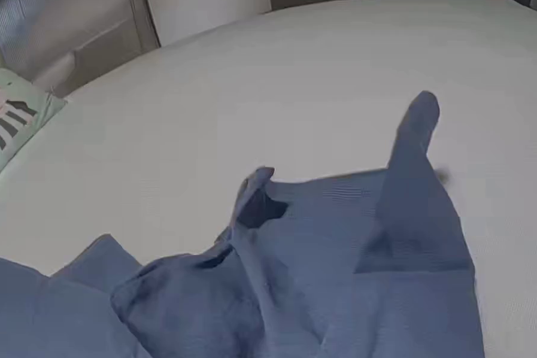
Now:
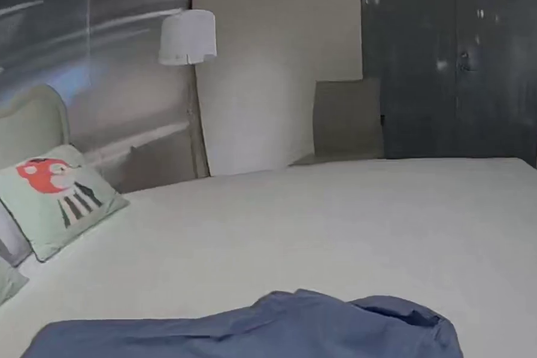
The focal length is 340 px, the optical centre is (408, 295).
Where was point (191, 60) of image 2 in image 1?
out of view
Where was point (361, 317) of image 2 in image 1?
moved
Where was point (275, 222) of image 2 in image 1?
[207, 71]
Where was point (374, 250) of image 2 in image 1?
[315, 73]
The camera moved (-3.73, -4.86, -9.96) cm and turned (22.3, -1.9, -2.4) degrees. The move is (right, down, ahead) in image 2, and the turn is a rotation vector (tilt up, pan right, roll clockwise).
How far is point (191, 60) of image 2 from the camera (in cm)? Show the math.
In image 1: out of view, so can't triangulate
Estimated depth ~ 147.8 cm
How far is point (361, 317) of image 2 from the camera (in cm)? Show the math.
In image 1: it moved, so can't triangulate
Estimated depth ~ 32.1 cm
